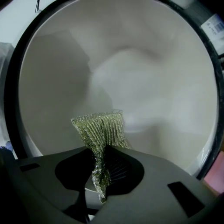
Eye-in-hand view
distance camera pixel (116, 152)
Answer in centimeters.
8 cm, roughly.

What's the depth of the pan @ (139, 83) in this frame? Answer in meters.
Looks like 0.12 m.

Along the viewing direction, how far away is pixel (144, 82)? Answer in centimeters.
Looks like 12 cm.

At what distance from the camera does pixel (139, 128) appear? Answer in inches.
It's roughly 5 in from the lens.

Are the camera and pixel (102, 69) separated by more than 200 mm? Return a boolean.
false

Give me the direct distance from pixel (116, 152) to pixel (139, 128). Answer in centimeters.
approx 7 cm

